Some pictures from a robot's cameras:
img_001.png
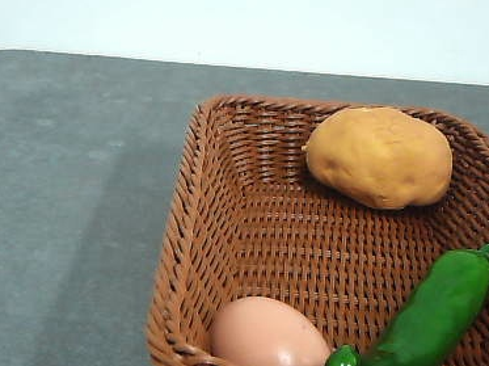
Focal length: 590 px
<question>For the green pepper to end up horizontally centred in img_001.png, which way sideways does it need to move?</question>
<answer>Left</answer>
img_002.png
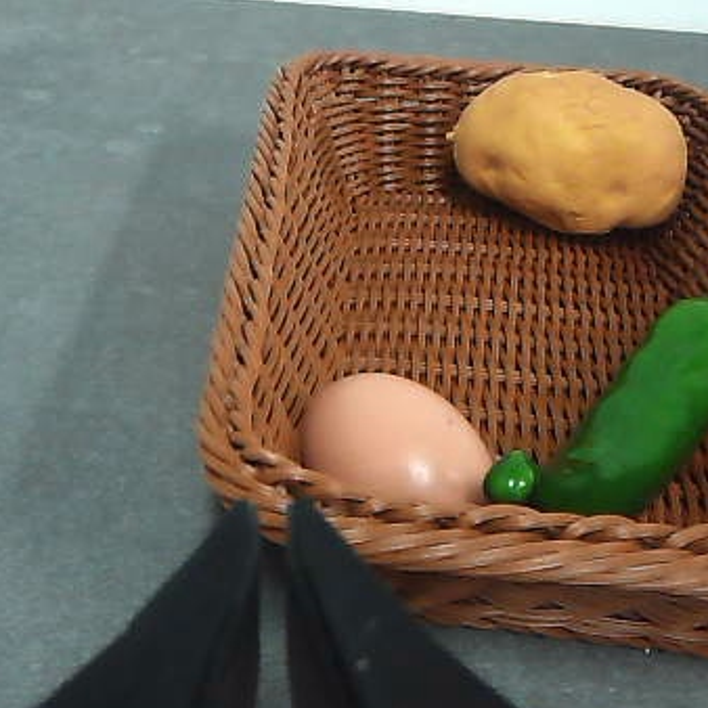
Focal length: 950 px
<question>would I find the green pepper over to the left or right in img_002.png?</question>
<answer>Right</answer>
